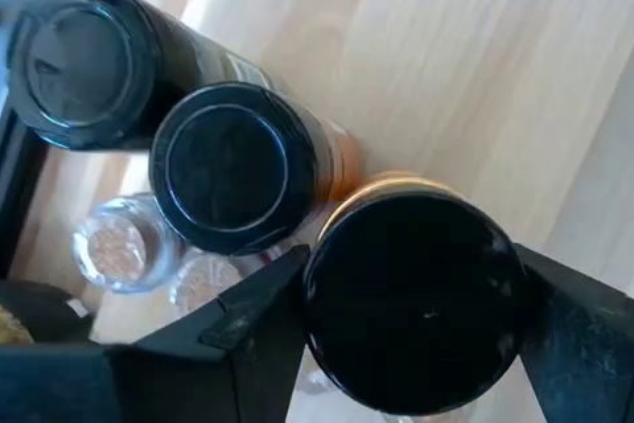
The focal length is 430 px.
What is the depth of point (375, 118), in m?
0.20
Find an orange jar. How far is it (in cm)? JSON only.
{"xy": [414, 298], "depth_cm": 8.5}
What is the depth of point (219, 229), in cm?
10.4
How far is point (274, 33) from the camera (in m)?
0.21
